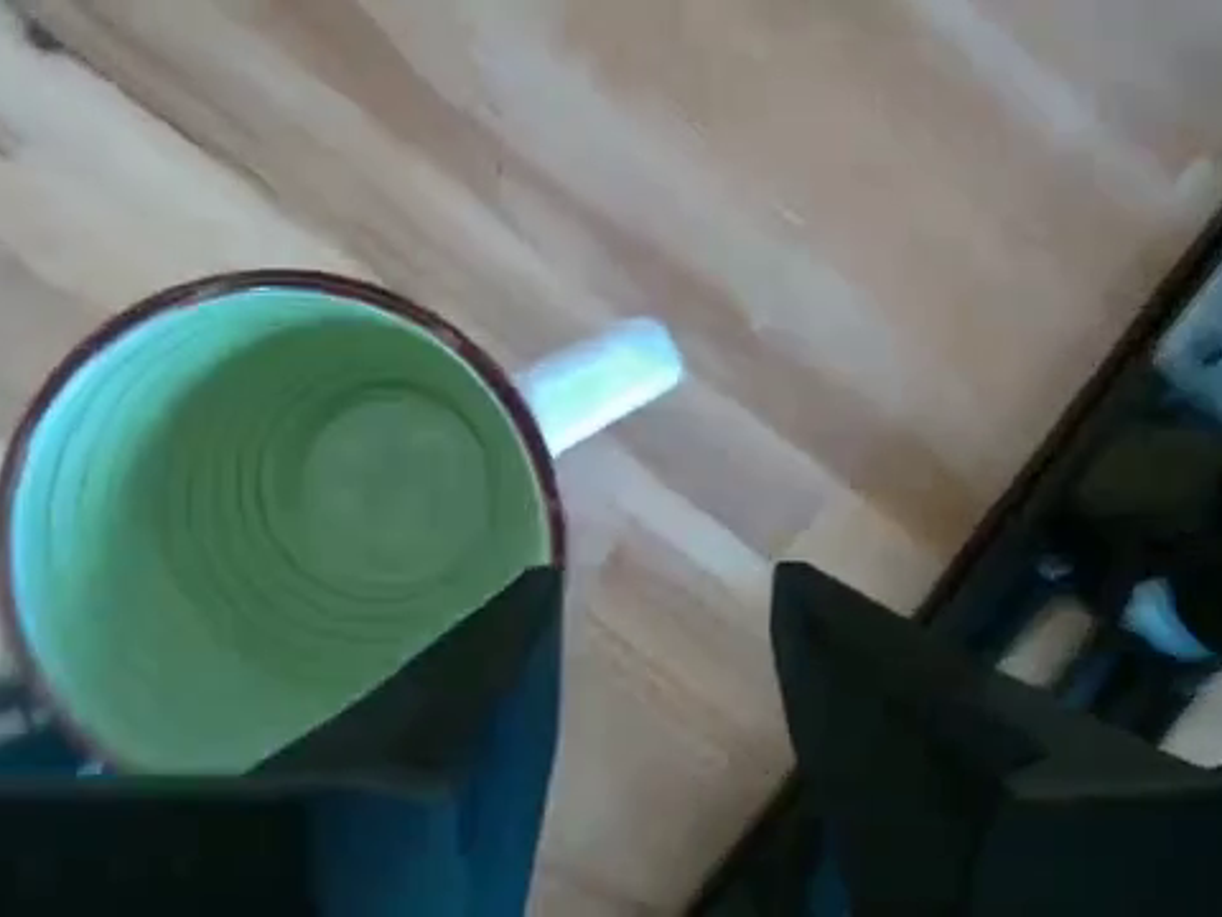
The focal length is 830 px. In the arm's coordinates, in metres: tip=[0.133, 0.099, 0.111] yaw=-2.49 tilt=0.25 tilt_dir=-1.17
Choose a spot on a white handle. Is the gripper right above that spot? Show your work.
White handle: at (591, 383)
Going straight down, the gripper lands at: (618, 483)
Offset right in the picture ≈ -0.007 m
Offset up in the picture ≈ 0.025 m
Picture right, in the arm's axes = (cos(yaw), sin(yaw)) = (cos(-2.49), sin(-2.49)) = (-0.795, -0.606)
Picture up, in the arm's axes = (-sin(yaw), cos(yaw)) = (0.606, -0.795)
Move = offset right × picture right + offset up × picture up = -0.007 × (-0.795, -0.606) + 0.025 × (0.606, -0.795) = (0.021, -0.016) m
Goal = tip + move = (0.133, 0.099) + (0.021, -0.016) = (0.154, 0.083) m
Distance to move = √(0.021² + (-0.016)²) = 0.026 m
Lined up (within 0.02 m)? 0.026 ≥ 0.02, so no
